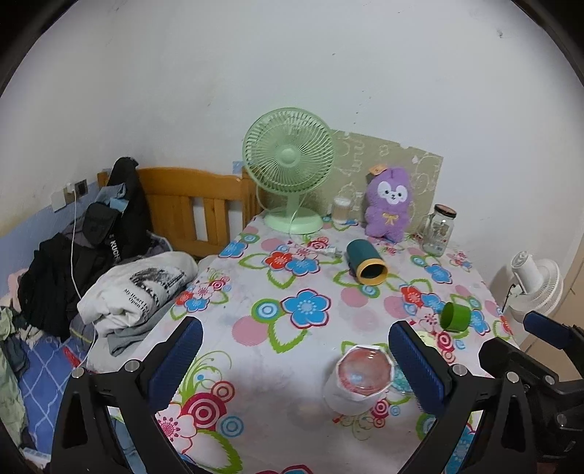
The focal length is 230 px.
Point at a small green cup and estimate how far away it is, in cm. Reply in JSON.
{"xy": [456, 317], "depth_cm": 30.7}
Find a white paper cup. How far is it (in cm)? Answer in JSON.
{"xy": [360, 382], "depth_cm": 19.1}
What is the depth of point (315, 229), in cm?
63.5
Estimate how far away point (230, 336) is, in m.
0.31
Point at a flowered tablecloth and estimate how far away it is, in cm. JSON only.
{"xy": [285, 328], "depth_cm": 33.5}
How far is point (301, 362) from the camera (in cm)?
28.3
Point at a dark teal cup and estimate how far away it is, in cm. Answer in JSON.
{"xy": [365, 261], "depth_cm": 42.1}
